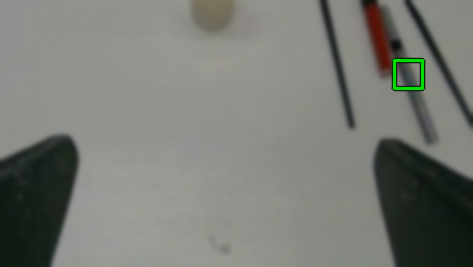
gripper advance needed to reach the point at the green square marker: 8.0 in
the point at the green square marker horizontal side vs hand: right
